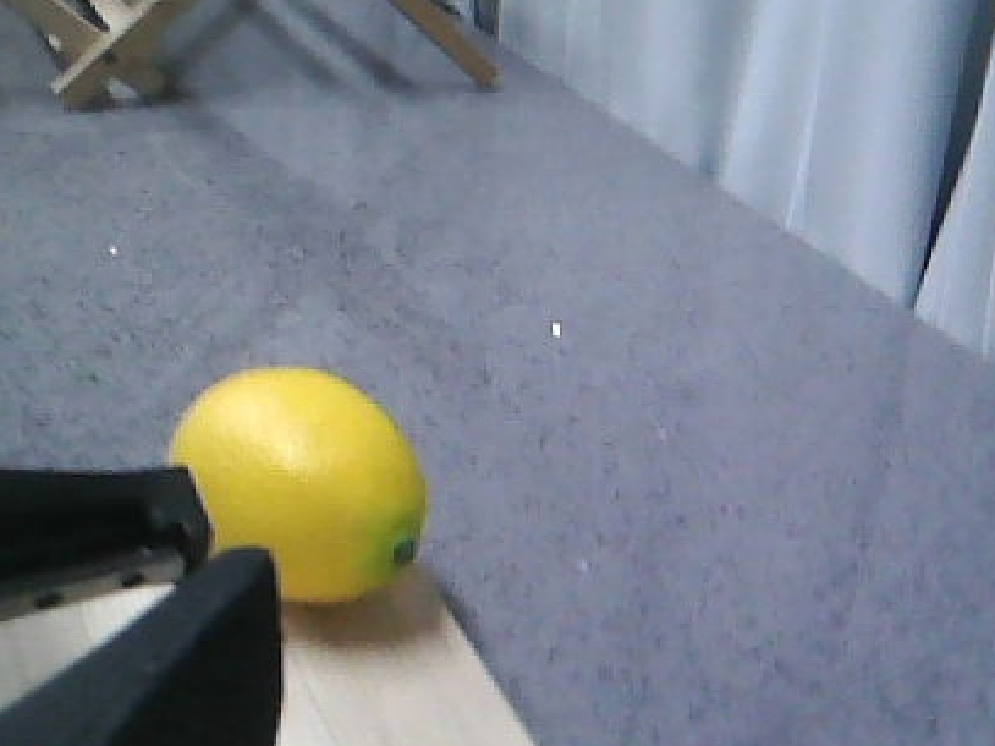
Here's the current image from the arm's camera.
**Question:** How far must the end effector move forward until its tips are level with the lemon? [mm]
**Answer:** about 204 millimeters

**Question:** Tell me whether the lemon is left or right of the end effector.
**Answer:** left

